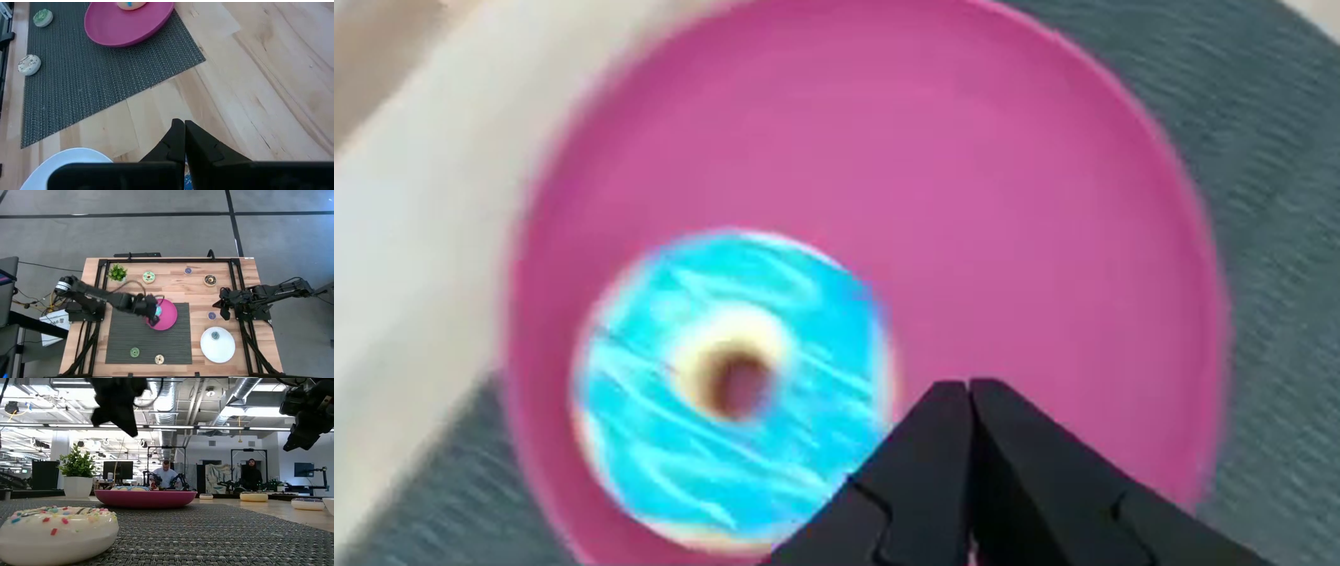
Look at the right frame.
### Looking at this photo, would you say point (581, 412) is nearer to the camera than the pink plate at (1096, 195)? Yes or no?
yes

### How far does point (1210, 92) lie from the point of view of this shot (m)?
Maybe 0.268 metres.

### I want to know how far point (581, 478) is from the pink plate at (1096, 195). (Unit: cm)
Best guess: 16.6 centimetres.

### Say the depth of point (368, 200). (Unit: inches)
About 9.7 inches from the camera.

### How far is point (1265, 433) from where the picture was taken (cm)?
24.8 centimetres or so.

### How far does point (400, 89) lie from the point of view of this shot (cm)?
It's roughly 25.2 centimetres from the lens.

